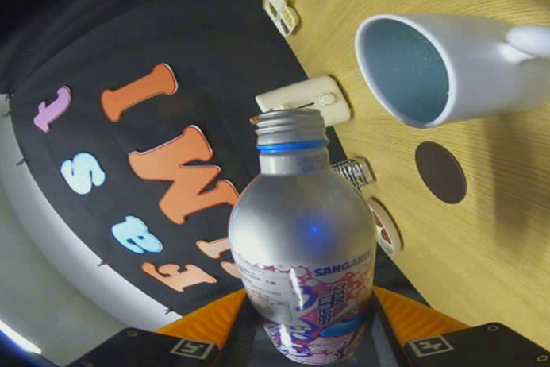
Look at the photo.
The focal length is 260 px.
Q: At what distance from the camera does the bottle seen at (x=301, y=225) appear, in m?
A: 0.088 m
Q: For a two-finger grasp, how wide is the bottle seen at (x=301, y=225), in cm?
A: 5.7 cm
